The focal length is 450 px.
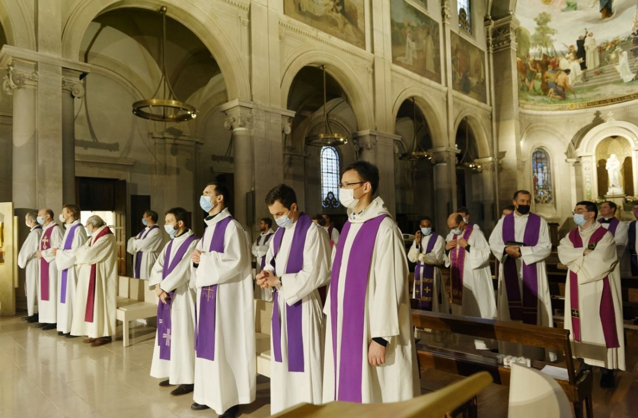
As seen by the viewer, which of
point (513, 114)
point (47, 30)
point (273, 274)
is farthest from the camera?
point (513, 114)

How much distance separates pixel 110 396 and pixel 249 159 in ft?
24.0

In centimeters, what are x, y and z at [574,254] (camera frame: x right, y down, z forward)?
(278, 49, 491)

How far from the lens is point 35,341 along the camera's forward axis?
21.0ft

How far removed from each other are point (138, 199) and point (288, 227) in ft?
37.6

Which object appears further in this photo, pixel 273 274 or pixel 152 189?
pixel 152 189

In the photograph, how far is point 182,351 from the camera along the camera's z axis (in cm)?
448

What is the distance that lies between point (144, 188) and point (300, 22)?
6.98m

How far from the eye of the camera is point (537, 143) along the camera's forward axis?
23781 millimetres

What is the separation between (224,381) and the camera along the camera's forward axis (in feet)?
12.4

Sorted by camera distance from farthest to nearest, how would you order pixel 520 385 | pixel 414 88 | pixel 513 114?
pixel 513 114, pixel 414 88, pixel 520 385

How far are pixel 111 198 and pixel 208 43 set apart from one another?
592 centimetres

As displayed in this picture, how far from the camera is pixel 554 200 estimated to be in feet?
78.6

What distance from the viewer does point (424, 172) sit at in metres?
24.9

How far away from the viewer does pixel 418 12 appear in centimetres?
1694

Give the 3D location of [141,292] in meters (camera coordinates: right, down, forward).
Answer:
(-2.92, 1.36, 7.41)

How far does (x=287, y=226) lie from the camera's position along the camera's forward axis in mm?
3879

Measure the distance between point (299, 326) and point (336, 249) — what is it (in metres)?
0.89

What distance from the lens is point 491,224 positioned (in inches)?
820

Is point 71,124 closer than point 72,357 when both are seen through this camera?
No

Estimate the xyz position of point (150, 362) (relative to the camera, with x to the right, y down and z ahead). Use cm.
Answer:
(-206, 187, 550)

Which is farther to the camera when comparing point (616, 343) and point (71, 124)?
point (71, 124)

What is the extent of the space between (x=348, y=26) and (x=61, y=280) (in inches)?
428
